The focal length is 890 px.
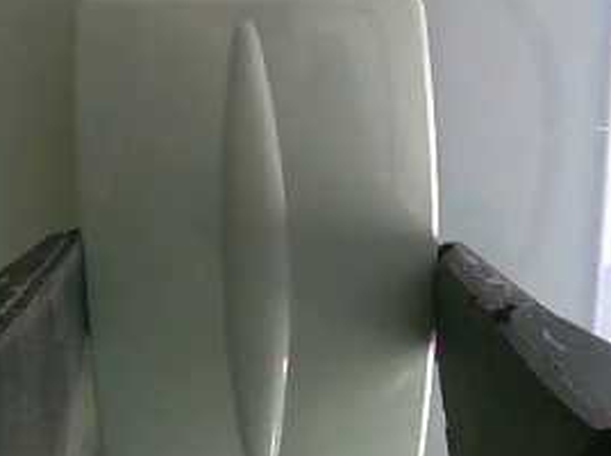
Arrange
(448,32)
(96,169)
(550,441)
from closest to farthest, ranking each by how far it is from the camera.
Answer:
1. (550,441)
2. (96,169)
3. (448,32)

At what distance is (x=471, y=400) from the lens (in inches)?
4.60

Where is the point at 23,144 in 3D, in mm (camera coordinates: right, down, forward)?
(-49, -15, 152)

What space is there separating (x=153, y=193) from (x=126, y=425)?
3.8cm

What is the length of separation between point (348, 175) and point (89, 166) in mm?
40

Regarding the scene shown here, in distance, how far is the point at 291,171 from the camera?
13.7 cm

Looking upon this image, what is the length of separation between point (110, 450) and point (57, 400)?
25mm

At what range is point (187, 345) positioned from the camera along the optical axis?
0.463 ft

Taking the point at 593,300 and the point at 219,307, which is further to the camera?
the point at 593,300

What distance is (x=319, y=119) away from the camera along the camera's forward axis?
0.449 ft

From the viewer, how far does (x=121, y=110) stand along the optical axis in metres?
0.133

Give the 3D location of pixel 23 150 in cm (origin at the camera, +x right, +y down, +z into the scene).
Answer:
(-4.9, -1.4, 15.3)

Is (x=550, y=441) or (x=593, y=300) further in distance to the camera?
(x=593, y=300)

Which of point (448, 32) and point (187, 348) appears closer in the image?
point (187, 348)

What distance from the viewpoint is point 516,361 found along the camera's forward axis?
3.76 inches

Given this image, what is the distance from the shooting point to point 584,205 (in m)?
0.170

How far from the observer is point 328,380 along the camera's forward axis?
14.4 cm

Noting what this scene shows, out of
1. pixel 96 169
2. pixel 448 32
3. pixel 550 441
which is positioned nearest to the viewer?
pixel 550 441

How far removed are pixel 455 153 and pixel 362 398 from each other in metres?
0.050

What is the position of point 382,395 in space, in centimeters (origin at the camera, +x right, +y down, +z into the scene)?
(1.2, 2.6, 14.5)

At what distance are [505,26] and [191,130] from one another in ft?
0.211

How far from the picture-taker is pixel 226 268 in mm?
139
